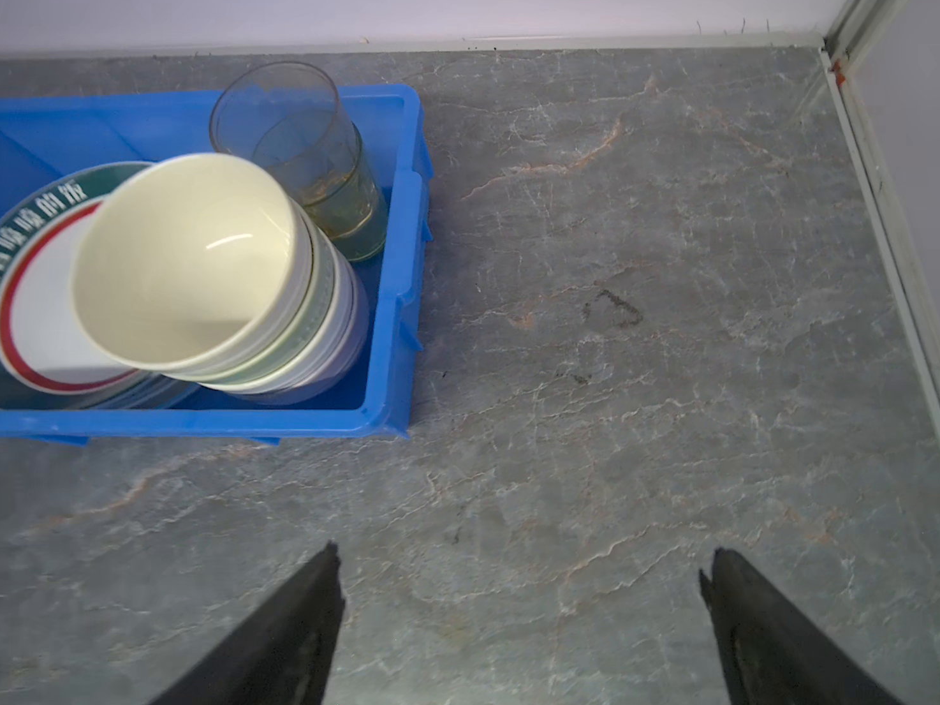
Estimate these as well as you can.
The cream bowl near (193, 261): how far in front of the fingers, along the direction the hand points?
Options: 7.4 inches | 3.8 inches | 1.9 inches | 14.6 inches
7.4 inches
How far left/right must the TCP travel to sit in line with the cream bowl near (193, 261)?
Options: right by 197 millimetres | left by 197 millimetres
left by 197 millimetres
